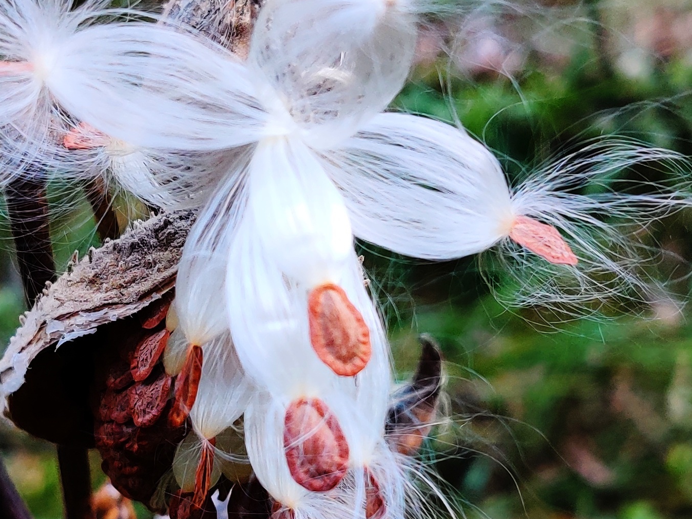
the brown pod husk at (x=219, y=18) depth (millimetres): 148
